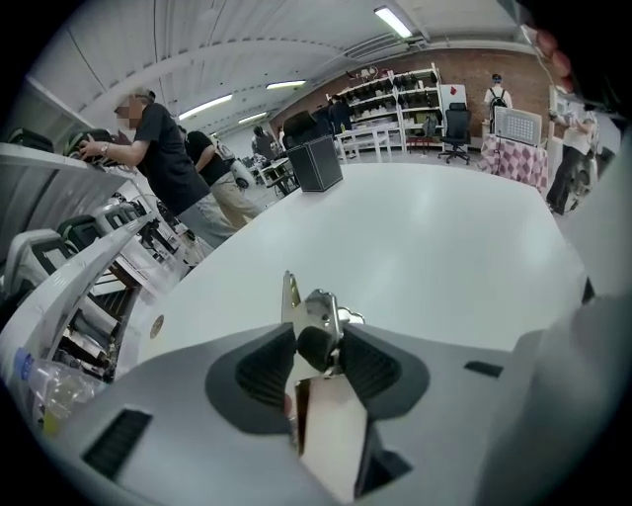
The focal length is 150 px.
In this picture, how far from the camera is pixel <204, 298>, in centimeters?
~22.7 cm.
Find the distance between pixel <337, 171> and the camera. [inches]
~14.3 in.
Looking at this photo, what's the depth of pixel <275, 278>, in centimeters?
~20.7 cm.
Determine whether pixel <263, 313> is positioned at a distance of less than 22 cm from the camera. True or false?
True.
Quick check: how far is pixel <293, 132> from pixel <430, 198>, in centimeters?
~143.8 cm.
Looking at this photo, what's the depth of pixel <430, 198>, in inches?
~8.4 in.
